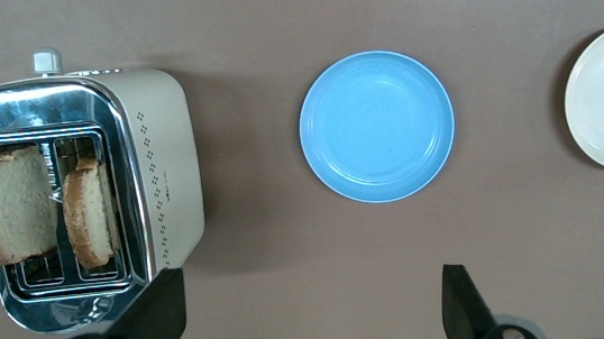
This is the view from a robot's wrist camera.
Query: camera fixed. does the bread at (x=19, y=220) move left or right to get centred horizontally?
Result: right
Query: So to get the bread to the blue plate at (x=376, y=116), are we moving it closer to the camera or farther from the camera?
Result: farther
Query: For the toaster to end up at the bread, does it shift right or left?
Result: left
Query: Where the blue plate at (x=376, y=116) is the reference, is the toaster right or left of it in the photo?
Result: left
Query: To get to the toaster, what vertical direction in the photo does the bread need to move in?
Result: up
